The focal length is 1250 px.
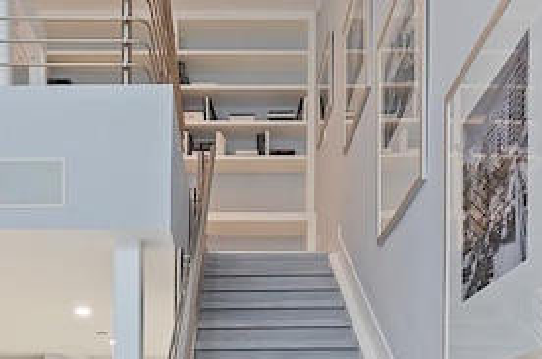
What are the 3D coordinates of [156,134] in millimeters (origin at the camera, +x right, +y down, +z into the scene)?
(-419, -165, 4550)

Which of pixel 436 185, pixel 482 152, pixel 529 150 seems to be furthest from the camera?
pixel 436 185

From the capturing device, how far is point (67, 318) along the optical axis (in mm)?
7697

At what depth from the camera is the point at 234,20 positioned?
10070mm

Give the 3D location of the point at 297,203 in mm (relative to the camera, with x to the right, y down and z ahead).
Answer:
(212, 191, 10148)

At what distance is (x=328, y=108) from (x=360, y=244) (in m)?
2.28

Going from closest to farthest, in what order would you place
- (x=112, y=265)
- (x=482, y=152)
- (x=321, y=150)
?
1. (x=482, y=152)
2. (x=112, y=265)
3. (x=321, y=150)

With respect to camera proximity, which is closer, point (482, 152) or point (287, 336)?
point (482, 152)

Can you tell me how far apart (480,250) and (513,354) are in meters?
0.43

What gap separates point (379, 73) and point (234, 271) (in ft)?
5.99

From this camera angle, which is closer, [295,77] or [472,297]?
[472,297]

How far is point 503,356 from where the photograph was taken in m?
3.04

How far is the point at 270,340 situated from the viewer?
5.93 m

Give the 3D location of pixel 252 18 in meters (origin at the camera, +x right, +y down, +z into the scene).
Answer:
(-0.15, -1.29, 10.10)

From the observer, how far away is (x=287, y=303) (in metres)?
6.36

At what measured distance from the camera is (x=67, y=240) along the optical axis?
4676 mm

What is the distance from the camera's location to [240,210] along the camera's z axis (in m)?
10.1

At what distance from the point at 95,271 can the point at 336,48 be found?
2.95 metres

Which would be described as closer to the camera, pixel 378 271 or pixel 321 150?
pixel 378 271

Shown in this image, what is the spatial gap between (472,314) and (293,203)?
6764mm

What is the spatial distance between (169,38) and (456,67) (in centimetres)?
255

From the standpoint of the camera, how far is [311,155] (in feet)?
31.2

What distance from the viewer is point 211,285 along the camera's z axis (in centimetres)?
667
